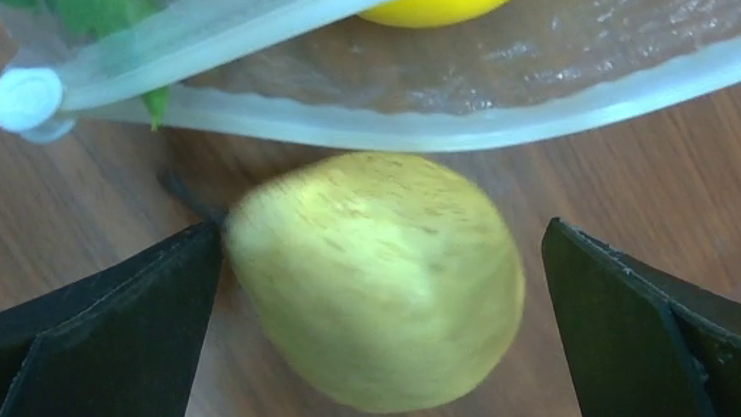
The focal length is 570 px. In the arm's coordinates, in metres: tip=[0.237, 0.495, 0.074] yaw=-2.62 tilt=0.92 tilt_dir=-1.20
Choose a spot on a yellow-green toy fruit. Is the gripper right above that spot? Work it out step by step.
Yellow-green toy fruit: pixel (376, 278)
Where the gripper would land: (380, 232)
Error right in the image ≈ -0.003 m
Error up in the image ≈ -0.010 m
Image right, in the arm's axes = (cos(yaw), sin(yaw)) = (cos(-2.62), sin(-2.62)) = (-0.867, -0.498)
Image up, in the arm's axes = (-sin(yaw), cos(yaw)) = (0.498, -0.867)
Move = error right · image right + error up · image up = -0.003 · (-0.867, -0.498) + (-0.010) · (0.498, -0.867) = (-0.002, 0.010) m
New position = tip + move = (0.237, 0.495) + (-0.002, 0.010) = (0.235, 0.505) m
Length of the move = √((-0.002)² + 0.010²) = 0.010 m
Lined up (within 0.02 m)? 0.010 < 0.02, so yes
